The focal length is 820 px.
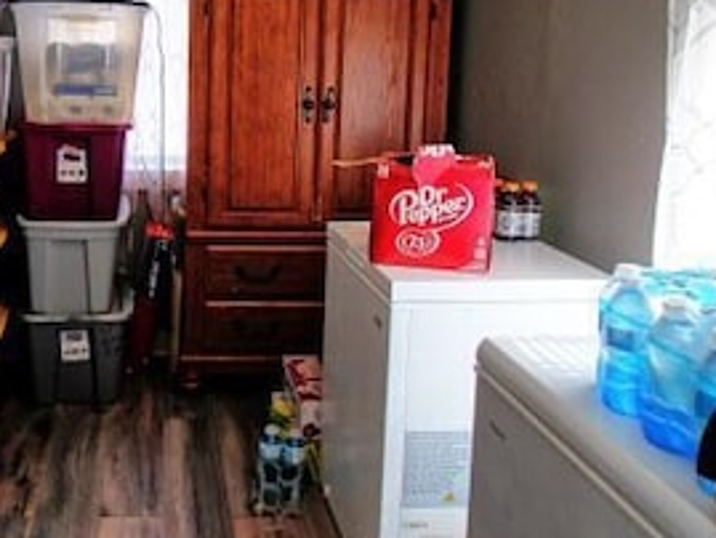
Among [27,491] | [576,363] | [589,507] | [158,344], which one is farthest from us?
[158,344]

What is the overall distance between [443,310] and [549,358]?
467 mm

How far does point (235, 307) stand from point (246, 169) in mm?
541

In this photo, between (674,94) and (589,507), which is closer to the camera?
(589,507)

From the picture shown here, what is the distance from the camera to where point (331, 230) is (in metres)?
2.45

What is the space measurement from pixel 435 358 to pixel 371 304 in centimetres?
20

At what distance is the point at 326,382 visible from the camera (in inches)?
97.6

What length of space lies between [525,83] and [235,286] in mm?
1275

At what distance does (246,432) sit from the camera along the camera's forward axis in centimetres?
300

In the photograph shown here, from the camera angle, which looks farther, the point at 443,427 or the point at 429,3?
the point at 429,3

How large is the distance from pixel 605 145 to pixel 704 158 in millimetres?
455

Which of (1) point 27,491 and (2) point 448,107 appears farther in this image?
(2) point 448,107

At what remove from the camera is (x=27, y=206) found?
2882 millimetres

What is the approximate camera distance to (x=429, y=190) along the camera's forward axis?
1.99 meters

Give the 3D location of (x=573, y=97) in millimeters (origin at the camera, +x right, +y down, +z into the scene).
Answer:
(570, -476, 2387)

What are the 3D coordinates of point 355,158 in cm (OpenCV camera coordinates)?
(-2, -43, 318)

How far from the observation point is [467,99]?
3.23 metres

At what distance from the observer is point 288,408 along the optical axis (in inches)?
109

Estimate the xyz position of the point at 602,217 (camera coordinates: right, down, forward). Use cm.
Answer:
(60, -14, 224)

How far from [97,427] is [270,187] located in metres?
1.09

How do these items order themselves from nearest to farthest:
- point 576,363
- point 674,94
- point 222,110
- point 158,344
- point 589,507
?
point 589,507, point 576,363, point 674,94, point 222,110, point 158,344

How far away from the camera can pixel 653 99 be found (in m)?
2.02

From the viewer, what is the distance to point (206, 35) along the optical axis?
2929 millimetres
